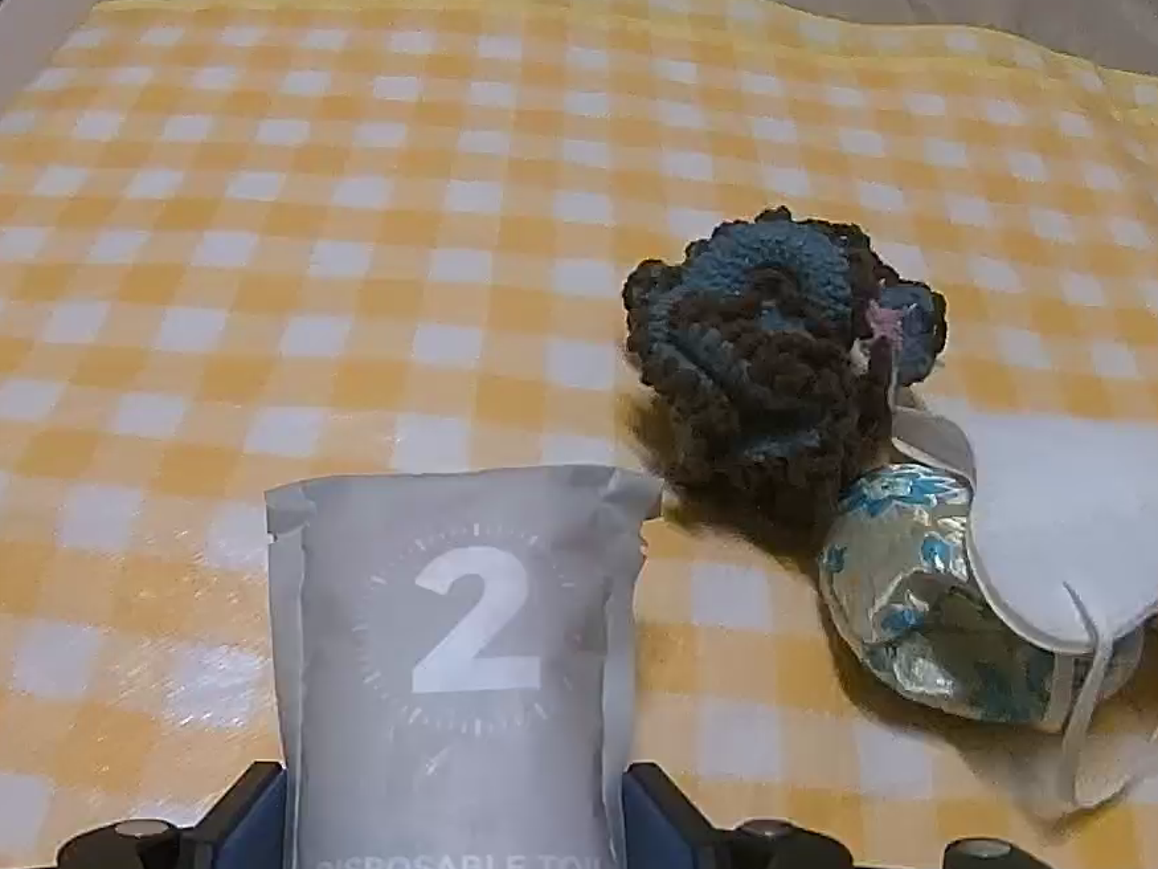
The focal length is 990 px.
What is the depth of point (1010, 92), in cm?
38.4
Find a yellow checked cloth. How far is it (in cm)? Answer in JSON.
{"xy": [307, 212], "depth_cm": 32.4}
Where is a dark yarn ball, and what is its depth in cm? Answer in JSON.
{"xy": [777, 345], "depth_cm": 22.3}
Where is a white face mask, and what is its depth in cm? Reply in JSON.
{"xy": [1101, 523], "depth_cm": 19.1}
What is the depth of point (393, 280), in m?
0.303
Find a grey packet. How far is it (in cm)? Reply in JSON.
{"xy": [454, 619], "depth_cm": 15.7}
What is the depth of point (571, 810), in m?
0.139
